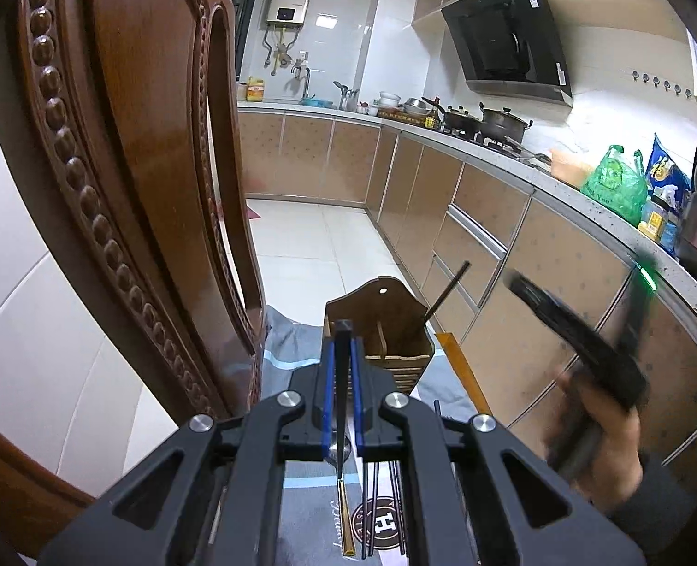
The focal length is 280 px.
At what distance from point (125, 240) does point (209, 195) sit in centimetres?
13.3

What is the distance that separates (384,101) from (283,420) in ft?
7.526

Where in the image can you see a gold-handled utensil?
[345, 519]

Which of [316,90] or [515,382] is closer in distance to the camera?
[515,382]

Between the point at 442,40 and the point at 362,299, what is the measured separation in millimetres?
2420

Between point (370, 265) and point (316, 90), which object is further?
point (316, 90)

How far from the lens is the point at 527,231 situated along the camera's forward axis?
714mm

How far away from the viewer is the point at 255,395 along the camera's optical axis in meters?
0.318

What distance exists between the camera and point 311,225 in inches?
75.88

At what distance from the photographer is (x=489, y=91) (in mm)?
1374

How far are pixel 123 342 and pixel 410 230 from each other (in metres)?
1.490

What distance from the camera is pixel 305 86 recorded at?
2026 mm

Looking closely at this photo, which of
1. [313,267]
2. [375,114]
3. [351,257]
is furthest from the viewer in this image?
[375,114]

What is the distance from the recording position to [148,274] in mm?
125

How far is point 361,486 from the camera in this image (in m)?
0.306

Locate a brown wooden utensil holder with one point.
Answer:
[377, 330]

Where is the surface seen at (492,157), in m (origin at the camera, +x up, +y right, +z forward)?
(0.431, 0.504, 0.825)

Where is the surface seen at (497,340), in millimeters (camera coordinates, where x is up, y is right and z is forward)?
(-195, 494, 836)

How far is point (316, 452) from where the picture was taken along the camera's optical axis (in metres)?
0.064

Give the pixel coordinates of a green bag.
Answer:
(615, 187)
